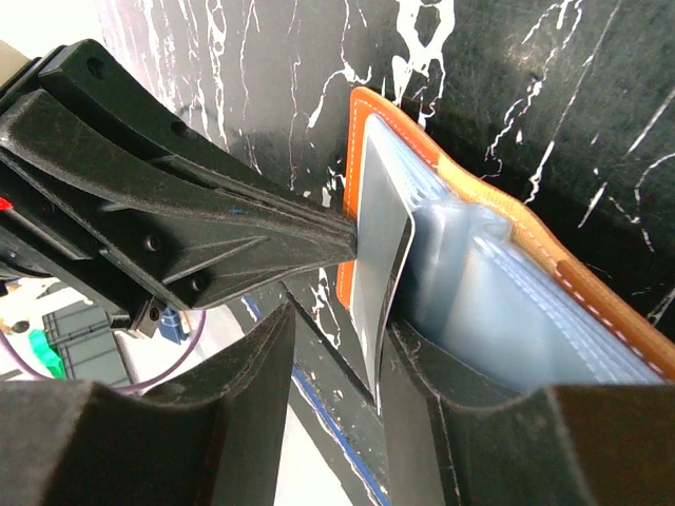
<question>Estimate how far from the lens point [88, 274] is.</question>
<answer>About 6.2 inches</answer>
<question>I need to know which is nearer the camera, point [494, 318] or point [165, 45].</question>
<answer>Point [494, 318]</answer>
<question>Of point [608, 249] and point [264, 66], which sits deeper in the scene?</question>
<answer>Point [264, 66]</answer>
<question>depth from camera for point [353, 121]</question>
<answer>About 5.9 inches</answer>
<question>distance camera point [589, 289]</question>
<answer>About 3.2 inches</answer>
